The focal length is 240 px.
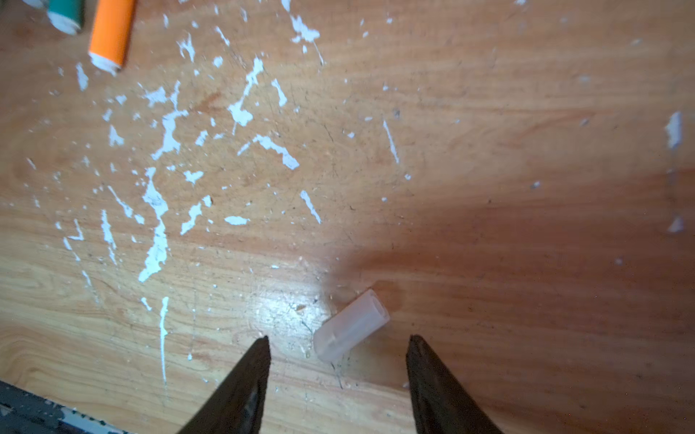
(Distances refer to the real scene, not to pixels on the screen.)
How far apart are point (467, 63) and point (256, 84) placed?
0.11 metres

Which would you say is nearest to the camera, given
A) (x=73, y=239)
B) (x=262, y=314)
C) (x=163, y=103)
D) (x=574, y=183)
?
(x=574, y=183)

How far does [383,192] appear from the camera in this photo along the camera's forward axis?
0.12 metres

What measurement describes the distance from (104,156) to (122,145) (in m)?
0.02

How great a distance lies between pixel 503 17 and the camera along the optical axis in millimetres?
106

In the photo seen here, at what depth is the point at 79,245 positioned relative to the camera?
0.18 m

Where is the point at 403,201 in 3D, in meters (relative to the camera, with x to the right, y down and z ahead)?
(0.031, -0.004, 0.117)

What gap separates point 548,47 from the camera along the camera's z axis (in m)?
0.10

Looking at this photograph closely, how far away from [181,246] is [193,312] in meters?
0.04

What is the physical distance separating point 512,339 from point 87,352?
0.27 m

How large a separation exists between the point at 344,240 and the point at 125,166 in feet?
0.53

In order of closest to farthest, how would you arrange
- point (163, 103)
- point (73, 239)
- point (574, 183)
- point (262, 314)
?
point (574, 183), point (262, 314), point (163, 103), point (73, 239)

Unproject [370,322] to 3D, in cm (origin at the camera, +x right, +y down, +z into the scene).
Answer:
(1.4, 4.8, 11.1)

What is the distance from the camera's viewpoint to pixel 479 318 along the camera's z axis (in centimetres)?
10.8

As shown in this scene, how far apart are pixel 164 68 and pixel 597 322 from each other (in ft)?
0.85

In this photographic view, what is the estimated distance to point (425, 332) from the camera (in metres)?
0.11

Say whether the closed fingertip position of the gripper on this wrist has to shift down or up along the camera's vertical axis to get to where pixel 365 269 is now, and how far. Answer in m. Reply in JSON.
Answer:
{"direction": "up", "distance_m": 0.023}

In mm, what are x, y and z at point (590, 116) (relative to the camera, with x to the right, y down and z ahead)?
(101, -35, 98)

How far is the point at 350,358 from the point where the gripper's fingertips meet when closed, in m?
0.04

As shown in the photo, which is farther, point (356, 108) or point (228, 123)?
point (228, 123)

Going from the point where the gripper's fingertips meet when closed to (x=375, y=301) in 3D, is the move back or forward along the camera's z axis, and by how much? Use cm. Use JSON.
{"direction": "forward", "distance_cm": 1.8}

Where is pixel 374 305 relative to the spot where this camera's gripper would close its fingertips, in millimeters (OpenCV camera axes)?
(17, -10, 17)

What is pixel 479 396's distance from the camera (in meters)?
0.11

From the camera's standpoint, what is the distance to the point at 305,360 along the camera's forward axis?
12.9 centimetres

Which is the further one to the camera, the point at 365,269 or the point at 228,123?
the point at 228,123

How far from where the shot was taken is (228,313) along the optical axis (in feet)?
0.47

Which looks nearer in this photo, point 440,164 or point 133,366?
point 440,164
